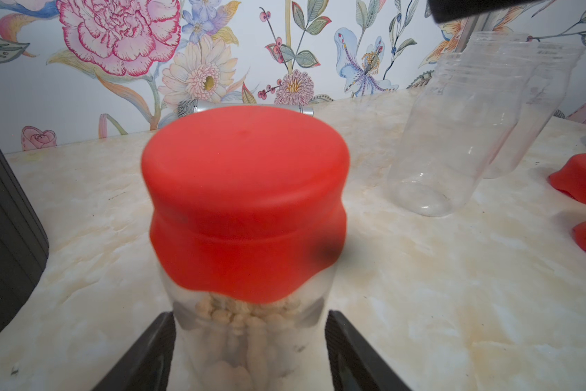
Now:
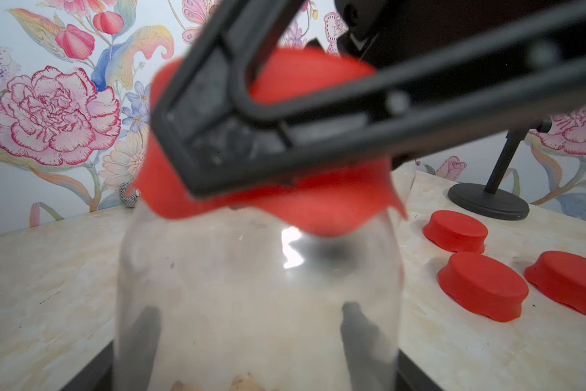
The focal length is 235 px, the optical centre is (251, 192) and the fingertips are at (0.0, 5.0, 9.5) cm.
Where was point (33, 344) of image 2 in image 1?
[104, 230]
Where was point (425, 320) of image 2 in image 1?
[551, 276]
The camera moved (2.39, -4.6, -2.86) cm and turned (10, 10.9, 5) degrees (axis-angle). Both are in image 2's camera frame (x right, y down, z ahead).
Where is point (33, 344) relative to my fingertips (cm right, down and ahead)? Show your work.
In image 1: (104, 230)
Lens distortion: small, but non-square pixels can throw off triangulation
Estimated depth: about 21.4 cm
Right of the camera: about -20.0 cm
Down from the camera: about 13.1 cm
From the fingertips = (right, down, depth) - fingertips = (-20.0, 13.1, 21.4) - (0.0, 5.0, 9.5) = (-20.0, 8.1, 11.9) cm
Would closing now pinch that exact spot? no
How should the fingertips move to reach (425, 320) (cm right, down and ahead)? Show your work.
In image 1: (551, 276)
Lens distortion: small
Corrected for the turn = (551, 276) rotated by (-10, -10.9, -5) degrees = (475, 282)
Parallax in x = 475 - 425 = 50 px
Pixels from centre = 475 - 251 = 224 px
Depth = (focal length * move right - pixels from centre * move ahead) / parallax = (235 * 2.39 - 224 * (-2.86)) / 50 = (561.65 - (-640.64)) / 50 = 1202.29 / 50 = 24.0 cm
Right of the camera: about 17.9 cm
Down from the camera: about 12.2 cm
From the fingertips = (right, down, depth) - fingertips = (17.9, 12.2, 24.0) - (0.0, 5.0, 9.5) = (17.9, 7.2, 14.5) cm
Would closing now pinch that exact spot? no
